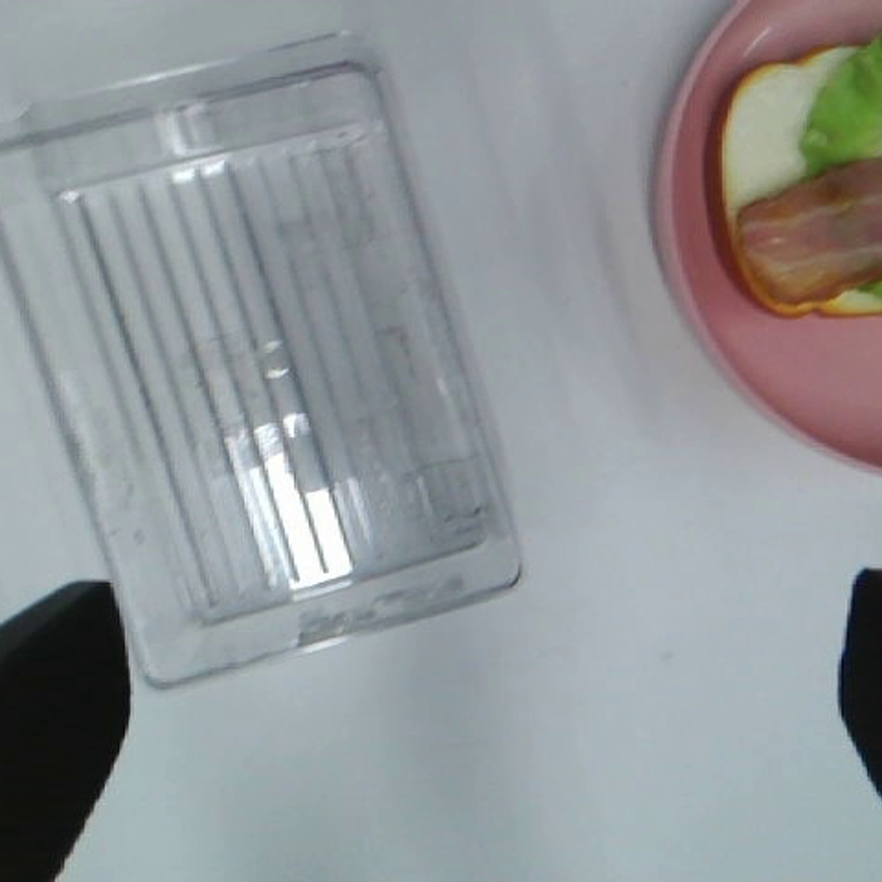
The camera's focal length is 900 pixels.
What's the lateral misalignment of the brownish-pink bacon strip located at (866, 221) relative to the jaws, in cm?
My estimate is 14.2 centimeters right.
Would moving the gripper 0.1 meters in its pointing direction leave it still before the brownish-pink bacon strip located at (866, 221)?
Yes
